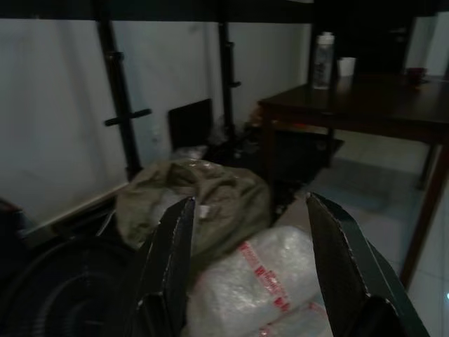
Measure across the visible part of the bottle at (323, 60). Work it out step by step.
Real span ≈ 8.3 cm
Endpoints: (314, 59), (332, 61)
Apparent span = sqrt((332 - 314)^2 + (61 - 59)^2) = 18 px
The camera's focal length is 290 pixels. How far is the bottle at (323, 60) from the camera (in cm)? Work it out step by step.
Distance from the camera = focal length * real span / apparent span = 290 * 8.3 / 18 = 133.7 cm
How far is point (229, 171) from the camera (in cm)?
118.5
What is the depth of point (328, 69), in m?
1.314
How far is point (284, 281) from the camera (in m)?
0.874
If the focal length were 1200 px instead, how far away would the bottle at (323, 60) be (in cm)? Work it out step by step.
Distance from the camera = focal length * real span / apparent span = 1200 * 8.3 / 18 = 553.3 cm
